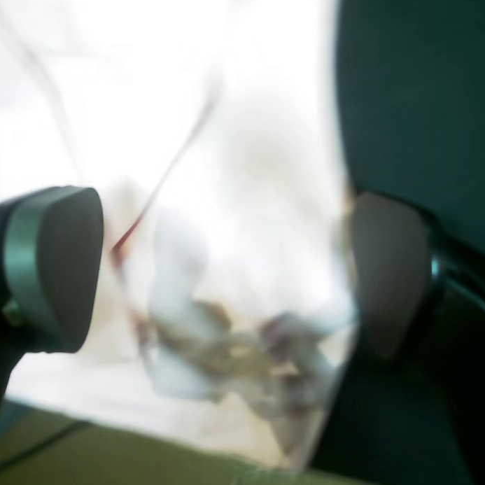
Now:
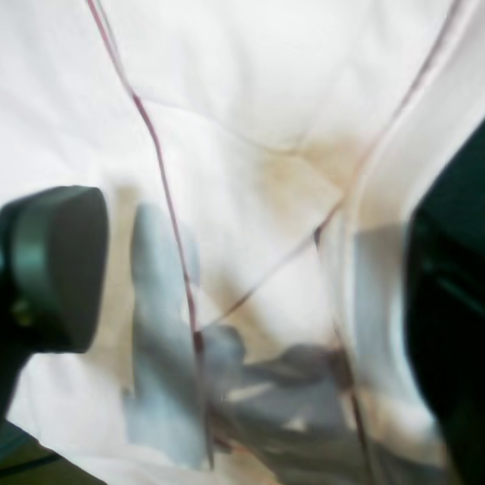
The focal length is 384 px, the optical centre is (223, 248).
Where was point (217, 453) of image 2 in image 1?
[150, 345]
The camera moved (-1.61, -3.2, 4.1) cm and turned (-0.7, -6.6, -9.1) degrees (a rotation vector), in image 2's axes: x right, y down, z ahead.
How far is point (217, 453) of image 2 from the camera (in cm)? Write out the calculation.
Same point in image 1: (150, 345)
Lens distortion: small
Without the rotation = (150, 345) rotated by (0.7, 6.6, 9.1) degrees = (181, 329)
Disparity in y = 329 - 453 = -124 px
Pixels from centre = 329 - 248 = 81 px
Depth = (focal length * move down - pixels from centre * move ahead) / disparity = (384 * (-3.2) - 81 * 4.1) / (-124) = (-1228.8 - 332.1) / (-124) = -1560.9 / (-124) = 12.6 cm
